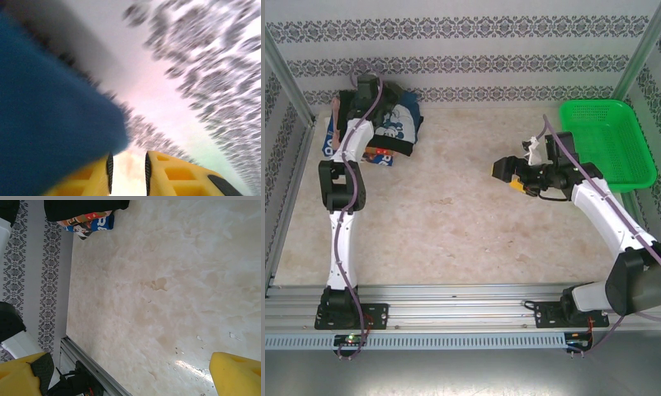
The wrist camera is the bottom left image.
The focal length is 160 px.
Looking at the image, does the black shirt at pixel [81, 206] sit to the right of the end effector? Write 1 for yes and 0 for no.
0
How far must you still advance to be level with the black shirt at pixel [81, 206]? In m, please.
0.398
